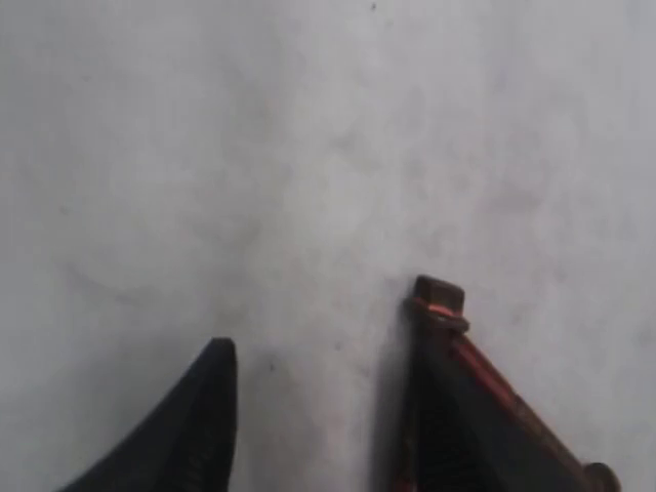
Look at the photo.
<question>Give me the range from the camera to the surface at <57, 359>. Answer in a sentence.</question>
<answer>The camera is 5.2 in from the surface at <57, 359>.</answer>
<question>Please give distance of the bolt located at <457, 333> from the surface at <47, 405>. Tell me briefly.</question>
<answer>Just about 4.2 in.</answer>
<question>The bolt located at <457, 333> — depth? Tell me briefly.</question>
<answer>Approximately 5.4 in.</answer>
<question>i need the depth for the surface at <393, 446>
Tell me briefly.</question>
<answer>Around 5.8 in.</answer>
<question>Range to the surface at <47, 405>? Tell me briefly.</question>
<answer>Somewhere near 5.2 in.</answer>
